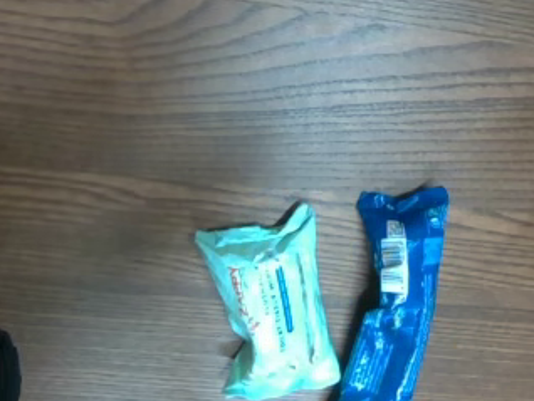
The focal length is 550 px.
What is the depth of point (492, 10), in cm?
37.9
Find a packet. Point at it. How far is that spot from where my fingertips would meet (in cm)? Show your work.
Where the fingertips would meet: at (293, 362), depth: about 9.5 cm
Packet: at (259, 257), depth: about 34.9 cm
Forward = object depth - fingertip depth = 34.9 - 9.5 = 25.4 cm
Right of the fingertips: about -2.4 cm
Down from the fingertips: about 2.2 cm
Total distance = sqrt(forward^2 + right^2 + down^2) = sqrt(25.4^2 + (-2.4)^2 + 2.2^2) = 25.6 cm
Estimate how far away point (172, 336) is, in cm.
37.7
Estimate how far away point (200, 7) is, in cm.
35.2
